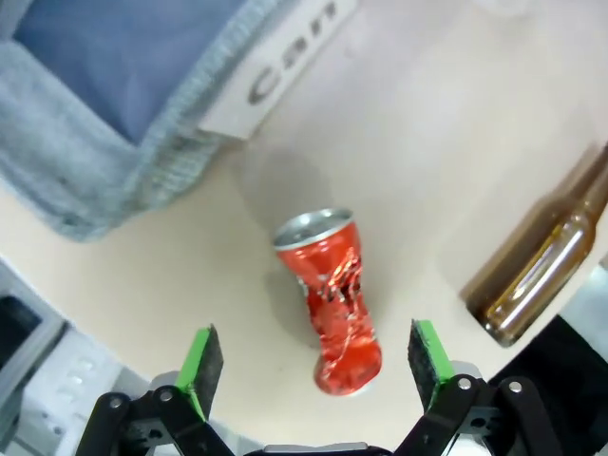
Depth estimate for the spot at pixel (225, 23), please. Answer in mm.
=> 176 millimeters
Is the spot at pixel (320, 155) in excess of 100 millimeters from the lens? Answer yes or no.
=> yes
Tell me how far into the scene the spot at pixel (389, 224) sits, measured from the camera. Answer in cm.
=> 23.3 centimeters
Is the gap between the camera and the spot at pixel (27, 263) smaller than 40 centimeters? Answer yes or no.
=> yes
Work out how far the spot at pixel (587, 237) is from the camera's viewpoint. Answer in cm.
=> 19.7 centimeters
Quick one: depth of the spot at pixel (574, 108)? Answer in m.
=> 0.208 meters
